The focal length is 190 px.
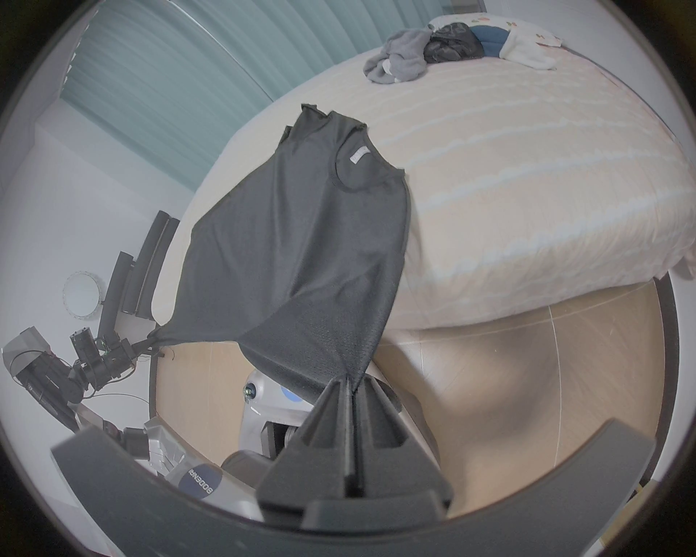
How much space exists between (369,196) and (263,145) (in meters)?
0.548

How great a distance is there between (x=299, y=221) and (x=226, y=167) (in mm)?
749

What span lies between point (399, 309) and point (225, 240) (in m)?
0.369

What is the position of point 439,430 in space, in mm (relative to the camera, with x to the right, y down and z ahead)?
(253, 418, 397)

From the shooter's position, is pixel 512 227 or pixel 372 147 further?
pixel 372 147

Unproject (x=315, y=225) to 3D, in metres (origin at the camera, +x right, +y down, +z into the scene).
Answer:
(-0.038, -0.063, 0.219)

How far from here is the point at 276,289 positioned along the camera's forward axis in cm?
22.4

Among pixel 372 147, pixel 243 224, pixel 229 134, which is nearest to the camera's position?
pixel 372 147

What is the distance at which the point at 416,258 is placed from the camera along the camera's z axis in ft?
0.588

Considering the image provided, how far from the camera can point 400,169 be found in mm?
212

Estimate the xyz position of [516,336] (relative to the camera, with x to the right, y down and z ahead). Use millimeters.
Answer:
(463, 158, 394)

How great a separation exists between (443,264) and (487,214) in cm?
6.8

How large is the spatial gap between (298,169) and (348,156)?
0.111m

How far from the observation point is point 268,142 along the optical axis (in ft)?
1.648

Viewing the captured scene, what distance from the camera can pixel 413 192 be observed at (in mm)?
195

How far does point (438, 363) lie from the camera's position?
0.472 metres

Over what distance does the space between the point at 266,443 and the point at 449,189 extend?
632 millimetres

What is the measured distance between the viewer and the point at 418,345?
1.685 feet

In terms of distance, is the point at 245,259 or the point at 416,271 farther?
the point at 245,259

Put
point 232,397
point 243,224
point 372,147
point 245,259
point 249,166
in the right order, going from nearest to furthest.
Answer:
point 372,147 < point 245,259 < point 243,224 < point 249,166 < point 232,397

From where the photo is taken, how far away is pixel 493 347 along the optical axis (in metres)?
0.417

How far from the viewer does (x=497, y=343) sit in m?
0.415

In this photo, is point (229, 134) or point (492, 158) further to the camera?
point (229, 134)
